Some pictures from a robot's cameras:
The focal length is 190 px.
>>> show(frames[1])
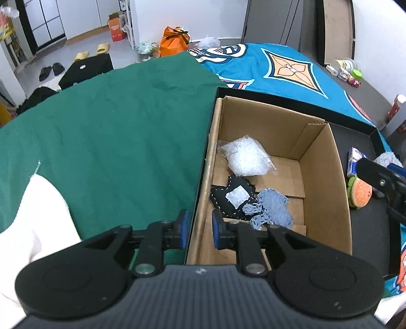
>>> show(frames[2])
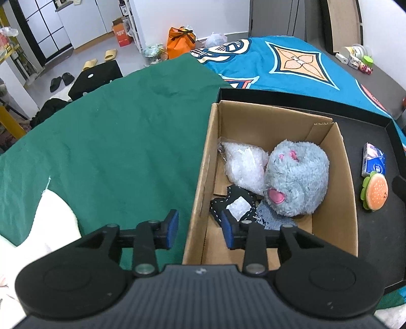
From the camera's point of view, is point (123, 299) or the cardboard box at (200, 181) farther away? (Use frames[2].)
the cardboard box at (200, 181)

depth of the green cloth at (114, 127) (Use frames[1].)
about 32 cm

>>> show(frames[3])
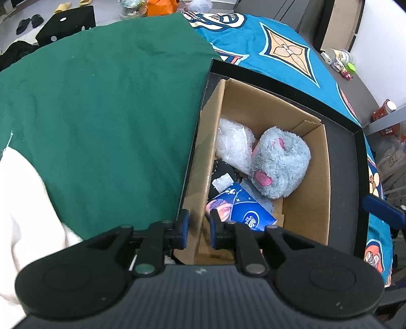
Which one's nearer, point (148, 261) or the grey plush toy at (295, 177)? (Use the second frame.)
point (148, 261)

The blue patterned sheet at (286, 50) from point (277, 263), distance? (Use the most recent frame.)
about 53 cm

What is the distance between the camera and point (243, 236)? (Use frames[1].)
about 9 cm

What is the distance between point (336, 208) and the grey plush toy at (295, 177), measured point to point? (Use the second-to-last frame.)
about 6 cm

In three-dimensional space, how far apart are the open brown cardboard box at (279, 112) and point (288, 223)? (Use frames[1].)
about 14 cm

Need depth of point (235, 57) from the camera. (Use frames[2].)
about 41 cm

